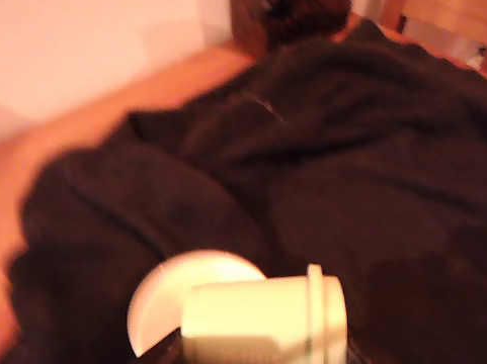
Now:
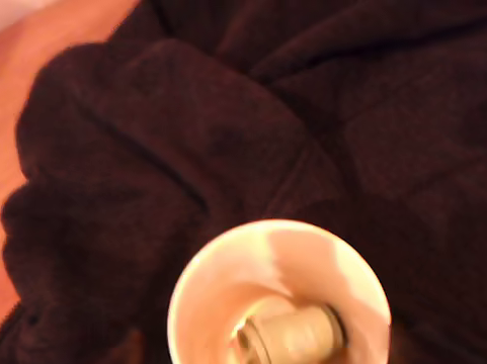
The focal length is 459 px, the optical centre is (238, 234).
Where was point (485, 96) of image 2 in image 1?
[369, 188]
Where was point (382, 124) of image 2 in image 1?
[297, 206]
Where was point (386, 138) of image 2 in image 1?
[300, 215]
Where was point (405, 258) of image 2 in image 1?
hidden
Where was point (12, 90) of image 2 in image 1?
[17, 180]
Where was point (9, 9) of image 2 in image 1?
[19, 122]
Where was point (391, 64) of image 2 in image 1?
[303, 166]
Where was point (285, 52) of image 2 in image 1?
[227, 155]
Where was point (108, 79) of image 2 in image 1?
[96, 171]
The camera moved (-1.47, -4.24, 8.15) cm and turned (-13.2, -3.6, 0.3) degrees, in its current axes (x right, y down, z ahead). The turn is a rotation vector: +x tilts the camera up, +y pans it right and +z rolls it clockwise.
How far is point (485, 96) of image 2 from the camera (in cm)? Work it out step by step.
Same point in image 1: (369, 188)
Lens distortion: small
Without the rotation = (369, 188) rotated by (13.2, 3.6, -0.3) degrees = (408, 74)
Parallax in x = 408 - 485 = -77 px
Pixels from centre = 408 - 238 = 170 px
Depth = (focal length * move right - pixels from centre * move ahead) / parallax = (459 * (-1.47) - 170 * 8.15) / (-77) = (-674.73 - 1385.5) / (-77) = -2060.23 / (-77) = 26.8 cm
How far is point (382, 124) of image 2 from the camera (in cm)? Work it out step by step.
Same point in image 1: (297, 206)
Lens distortion: small
Without the rotation = (297, 206) rotated by (13.2, 3.6, -0.3) degrees = (329, 95)
Parallax in x = 329 - 382 = -53 px
Pixels from centre = 329 - 238 = 91 px
Depth = (focal length * move right - pixels from centre * move ahead) / parallax = (459 * (-1.47) - 91 * 8.15) / (-53) = (-674.73 - 741.65) / (-53) = -1416.38 / (-53) = 26.7 cm
